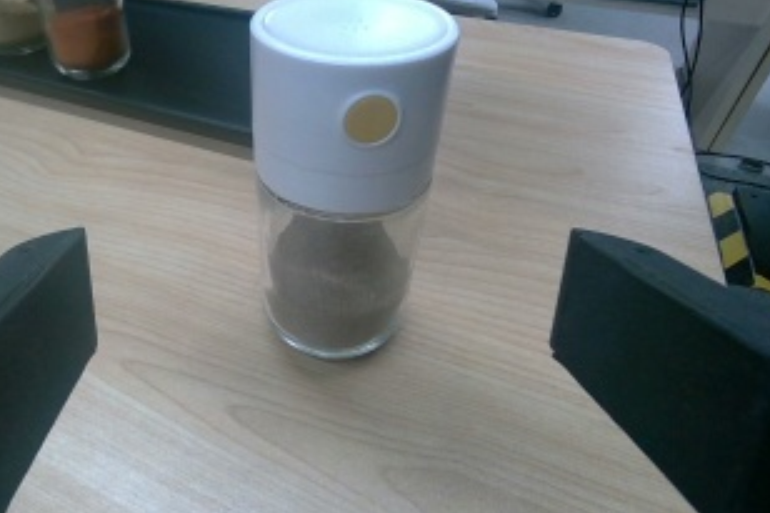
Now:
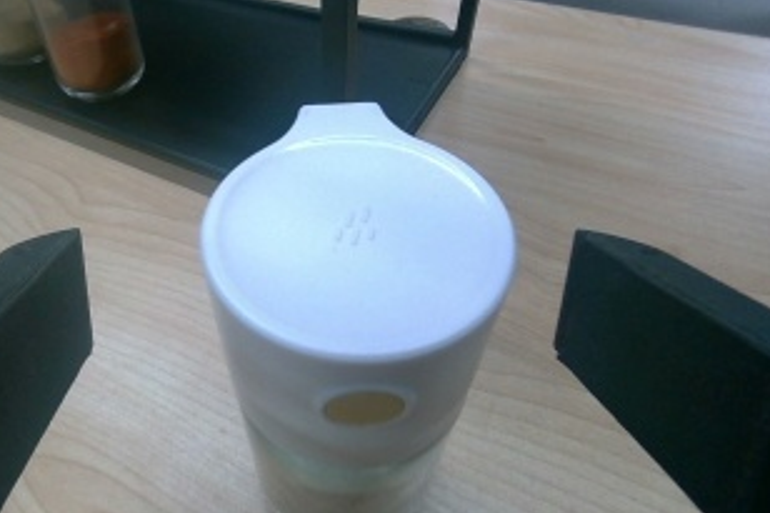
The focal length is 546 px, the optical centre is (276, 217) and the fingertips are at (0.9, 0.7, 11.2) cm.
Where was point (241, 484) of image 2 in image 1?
[250, 334]
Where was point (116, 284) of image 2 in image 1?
[120, 208]
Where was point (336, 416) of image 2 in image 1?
[351, 133]
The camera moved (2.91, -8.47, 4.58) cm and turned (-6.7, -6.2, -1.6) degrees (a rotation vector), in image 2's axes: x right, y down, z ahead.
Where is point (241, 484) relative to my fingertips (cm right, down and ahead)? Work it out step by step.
Same point in image 1: (250, 334)
Lens distortion: small
With the camera's turn undone = (250, 334) rotated by (6.7, 6.2, 1.6) degrees = (307, 269)
Parallax in y = 269 − 484 = -215 px
Pixels from centre = 269 − 217 = 52 px
Depth = (focal length × move down − pixels from centre × move ahead) ÷ parallax = (546 × (-8.47) − 52 × 4.58) ÷ (-215) = (-4624.62 − 238.16) ÷ (-215) = -4862.78 ÷ (-215) = 22.6 cm
Right of the camera = (x − centre x) × depth ÷ focal length = (241 − 276) × 22.6 ÷ 546 = -1.4 cm
Down from the camera = (y − centre y) × depth ÷ focal length = (484 − 217) × 22.6 ÷ 546 = 11.1 cm
Offset = (right, down, depth) − fingertips = (-1.4, 11.1, 22.6) − (0.9, 0.7, 11.2) = (-2.3, 10.4, 11.4) cm
Between the fingers? no
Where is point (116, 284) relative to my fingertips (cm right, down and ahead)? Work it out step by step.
Same point in image 1: (120, 208)
Lens distortion: small
With the camera's turn undone = (120, 208) rotated by (6.7, 6.2, 1.6) degrees = (182, 141)
Parallax in y = 141 − 284 = -143 px
Pixels from centre = 141 − 217 = -76 px
Depth = (focal length × move down − pixels from centre × move ahead) ÷ parallax = (546 × (-8.47) − (-76) × 4.58) ÷ (-143) = (-4624.62 − (-348.08)) ÷ (-143) = -4276.54 ÷ (-143) = 29.9 cm
Right of the camera = (x − centre x) × depth ÷ focal length = (116 − 276) × 29.9 ÷ 546 = -8.8 cm
Down from the camera = (y − centre y) × depth ÷ focal length = (284 − 217) × 29.9 ÷ 546 = 3.7 cm
Offset = (right, down, depth) − fingertips = (-8.8, 3.7, 29.9) − (0.9, 0.7, 11.2) = (-9.7, 3.0, 18.7) cm
Between the fingers? no
